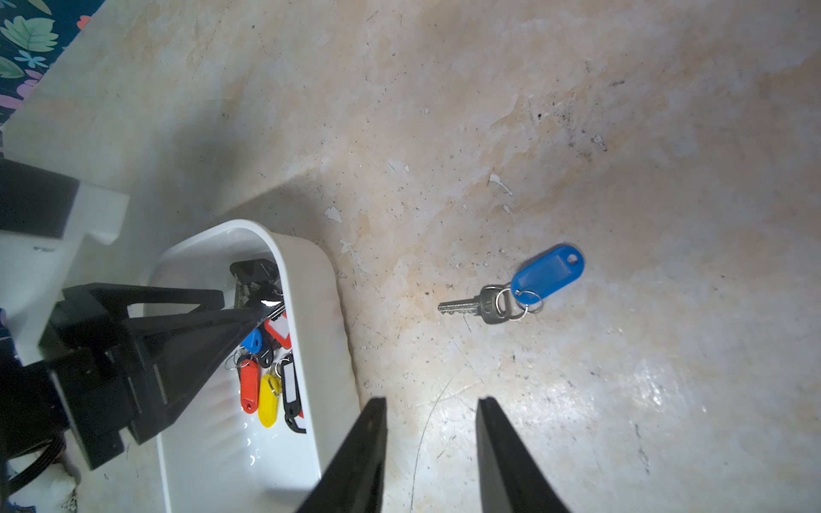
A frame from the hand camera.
Should an alarm that triggers when the silver key at 480,305 is right of the gripper in the camera view stay silent? no
Hit the blue tag at 557,269 sideways toward the nearest side edge of the frame. Which way is that, right or left? right
